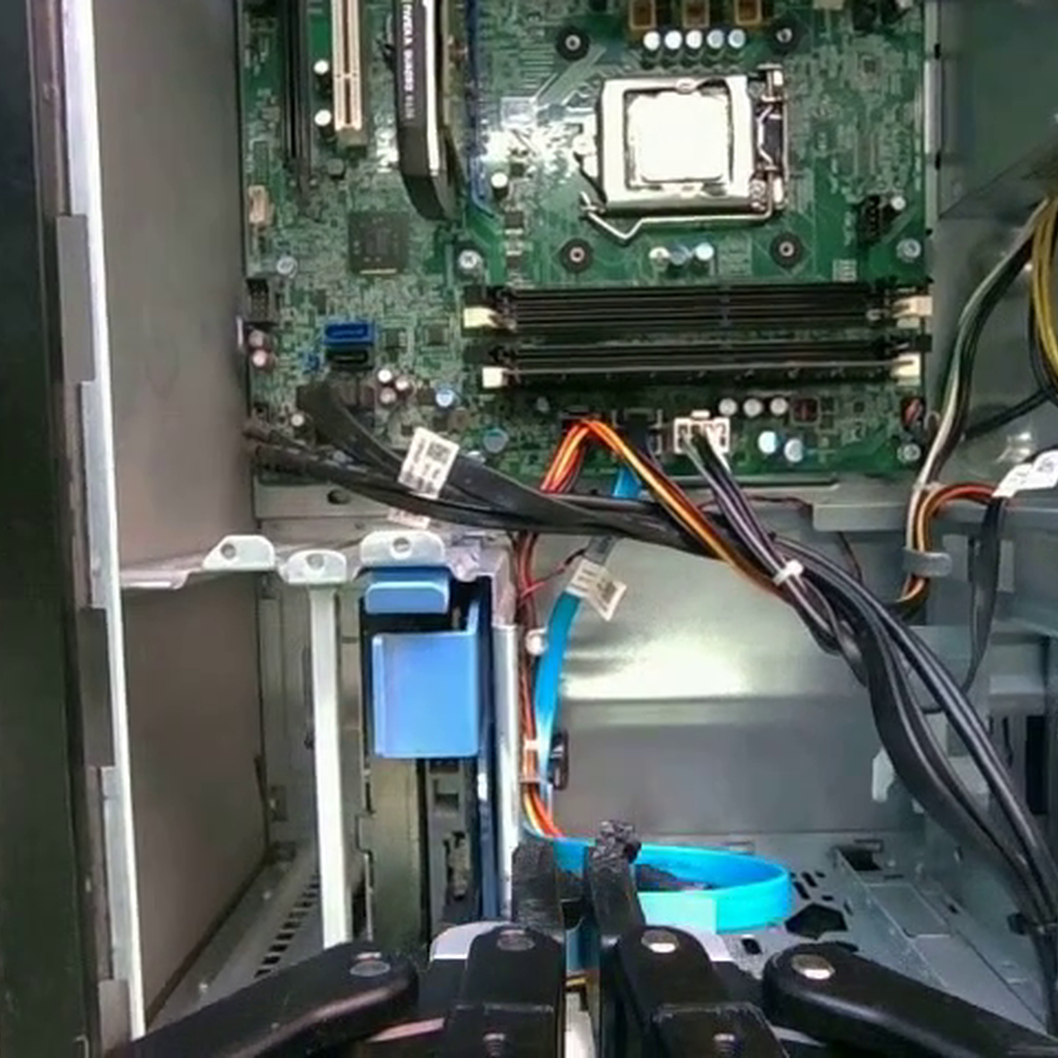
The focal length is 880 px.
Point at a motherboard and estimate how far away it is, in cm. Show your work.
Position in the image: (534, 214)
Edges: (245, 240), (924, 240)
Apparent size = 924 - 245 = 679 px
Actual size: about 24.3 cm
Depth = focal length * actual size / apparent size = 880 * 24.3 / 679 = 31.5 cm
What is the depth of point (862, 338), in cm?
30.5
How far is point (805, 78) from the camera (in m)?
0.306
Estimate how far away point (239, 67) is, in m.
0.315
